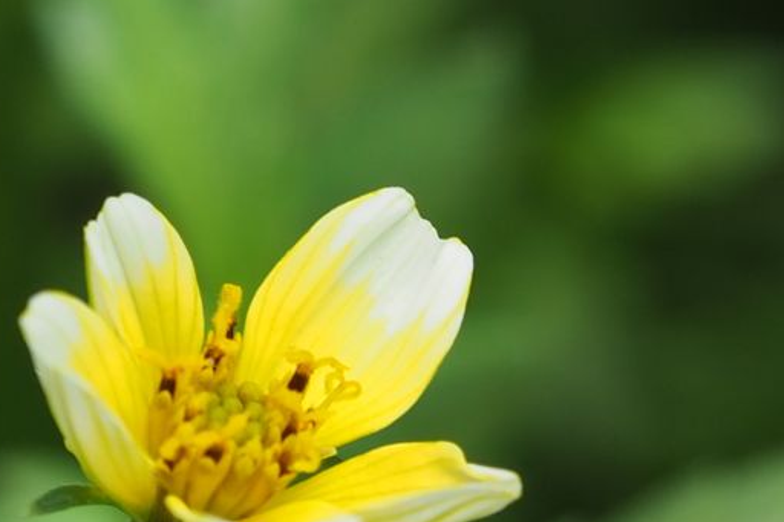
distance from camera to the yellow petal seen at 363,308?
Answer: 7.1 inches
Ignore everything else; how wide is the yellow petal seen at 363,308?
Answer: 0.4 inches
